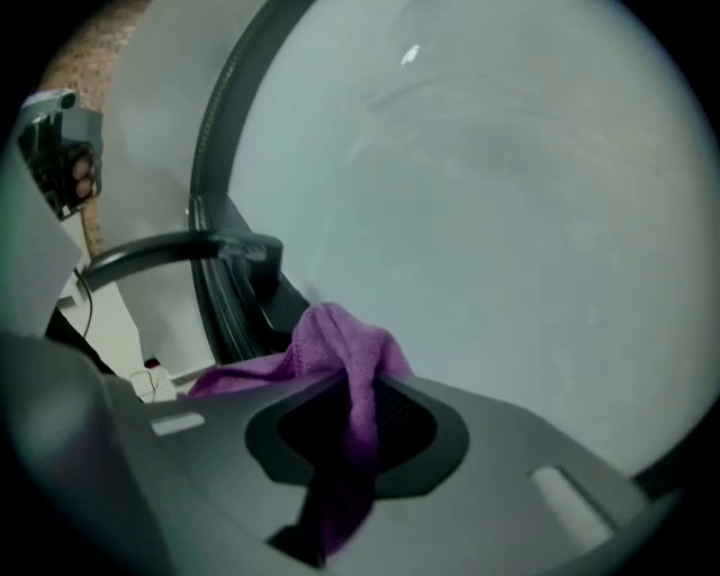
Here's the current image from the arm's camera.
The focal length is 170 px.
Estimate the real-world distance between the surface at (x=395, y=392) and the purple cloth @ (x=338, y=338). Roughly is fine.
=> 46 mm
